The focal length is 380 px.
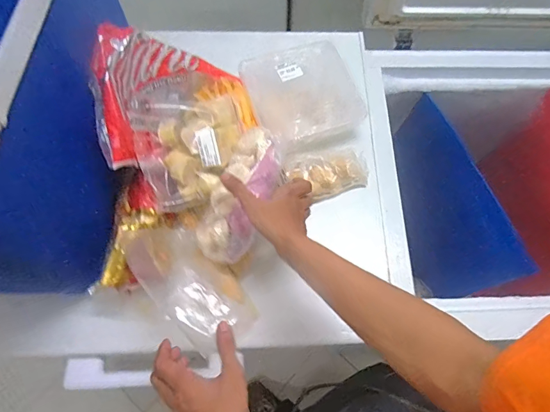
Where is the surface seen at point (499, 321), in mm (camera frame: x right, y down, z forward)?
(429, 221, 706)

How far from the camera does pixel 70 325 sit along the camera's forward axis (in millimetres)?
626

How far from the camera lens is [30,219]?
57.5 cm

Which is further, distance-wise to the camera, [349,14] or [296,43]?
[349,14]

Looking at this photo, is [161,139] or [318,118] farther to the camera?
[318,118]

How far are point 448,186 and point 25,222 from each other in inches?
33.13

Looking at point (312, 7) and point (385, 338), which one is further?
point (312, 7)

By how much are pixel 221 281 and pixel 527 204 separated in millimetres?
846

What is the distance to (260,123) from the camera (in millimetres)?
729

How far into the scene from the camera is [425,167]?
3.141 feet

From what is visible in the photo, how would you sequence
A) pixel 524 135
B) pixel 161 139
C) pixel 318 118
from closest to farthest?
pixel 161 139
pixel 318 118
pixel 524 135

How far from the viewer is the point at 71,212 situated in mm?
622

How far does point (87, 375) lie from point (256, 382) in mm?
790

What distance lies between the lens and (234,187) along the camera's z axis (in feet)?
1.746

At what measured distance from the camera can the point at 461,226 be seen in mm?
880

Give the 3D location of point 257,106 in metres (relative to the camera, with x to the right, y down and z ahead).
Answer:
(-0.032, -0.190, 0.735)

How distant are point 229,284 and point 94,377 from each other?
10.55 inches

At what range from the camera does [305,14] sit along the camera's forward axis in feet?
4.431

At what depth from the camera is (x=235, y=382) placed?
446mm

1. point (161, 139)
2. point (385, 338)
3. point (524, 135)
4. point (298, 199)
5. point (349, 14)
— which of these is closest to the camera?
point (385, 338)

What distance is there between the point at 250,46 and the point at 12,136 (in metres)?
0.504

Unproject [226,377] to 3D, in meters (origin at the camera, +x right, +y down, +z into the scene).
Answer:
(-0.055, 0.198, 0.446)

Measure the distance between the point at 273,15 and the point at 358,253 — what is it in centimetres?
103.5
